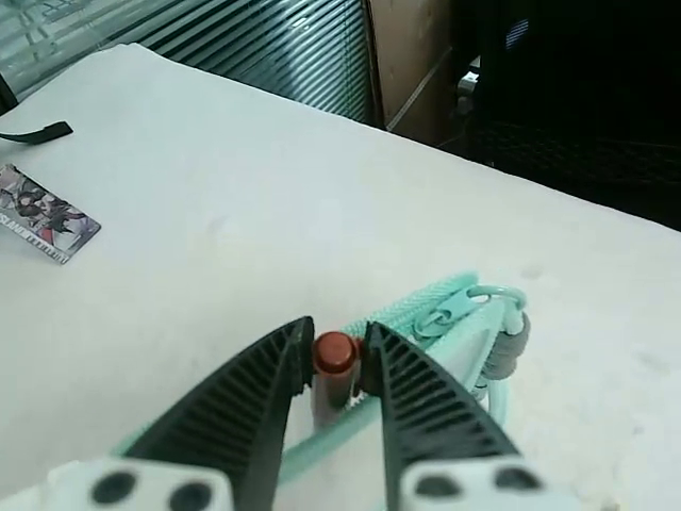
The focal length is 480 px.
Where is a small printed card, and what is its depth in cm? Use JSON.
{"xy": [43, 220], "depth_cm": 44.1}
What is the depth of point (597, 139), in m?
0.69
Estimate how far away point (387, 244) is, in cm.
45.3
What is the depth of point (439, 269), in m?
0.43
